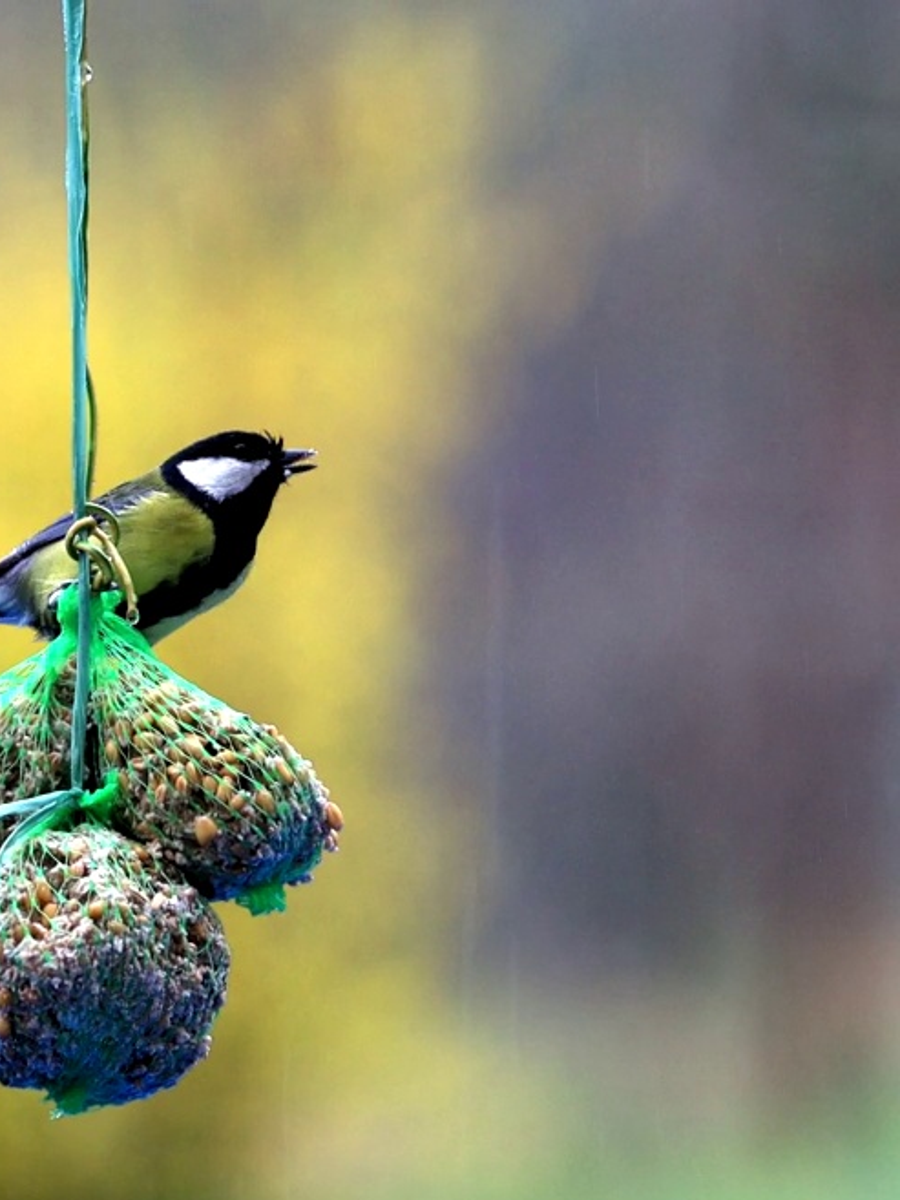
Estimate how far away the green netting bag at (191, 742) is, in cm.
688.8
